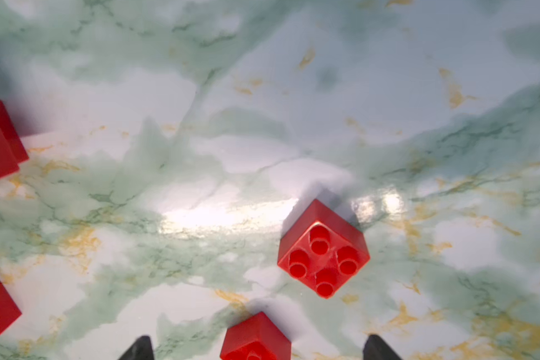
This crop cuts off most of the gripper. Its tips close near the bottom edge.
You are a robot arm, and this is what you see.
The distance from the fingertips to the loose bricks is 74 mm.
